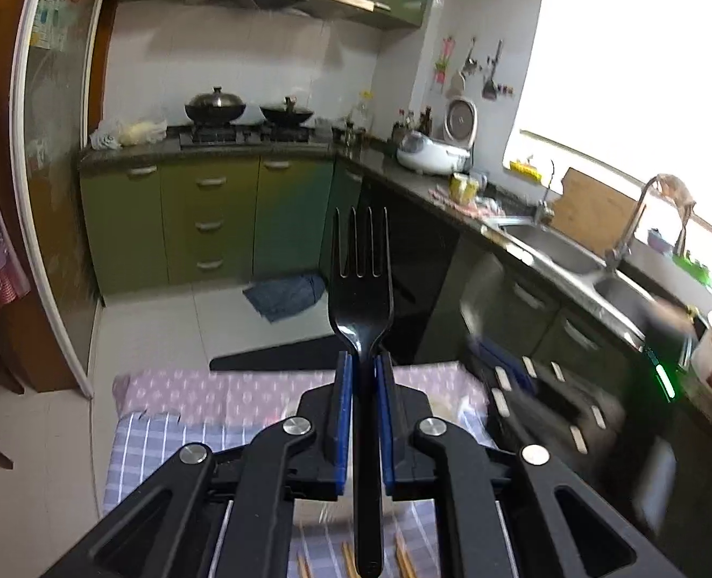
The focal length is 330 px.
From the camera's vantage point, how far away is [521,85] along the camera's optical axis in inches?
47.15

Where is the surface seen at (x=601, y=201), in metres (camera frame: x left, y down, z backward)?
(-0.972, -0.341, -1.015)

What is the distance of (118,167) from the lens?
43.46 inches

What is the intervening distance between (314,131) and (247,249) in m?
0.869

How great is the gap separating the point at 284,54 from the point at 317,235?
1165 millimetres

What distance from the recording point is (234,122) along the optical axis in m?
1.718

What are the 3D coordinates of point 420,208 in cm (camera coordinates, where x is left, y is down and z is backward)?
(-23.2, -29.0, -115.4)

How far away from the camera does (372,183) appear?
1381 mm

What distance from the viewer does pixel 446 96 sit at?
157.5cm

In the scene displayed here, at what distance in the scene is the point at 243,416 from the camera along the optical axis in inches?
15.62

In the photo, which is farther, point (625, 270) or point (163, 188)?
point (163, 188)

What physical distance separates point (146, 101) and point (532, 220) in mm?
2070

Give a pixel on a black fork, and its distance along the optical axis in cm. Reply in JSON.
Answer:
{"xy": [362, 301], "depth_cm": 12.5}

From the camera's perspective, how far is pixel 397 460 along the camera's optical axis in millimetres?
65

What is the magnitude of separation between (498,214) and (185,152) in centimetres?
132.2

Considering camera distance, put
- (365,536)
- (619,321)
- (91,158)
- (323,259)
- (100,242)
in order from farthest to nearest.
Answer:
(323,259), (100,242), (91,158), (619,321), (365,536)

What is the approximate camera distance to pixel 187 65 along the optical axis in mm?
1377

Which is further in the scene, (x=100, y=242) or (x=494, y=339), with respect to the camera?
(x=100, y=242)
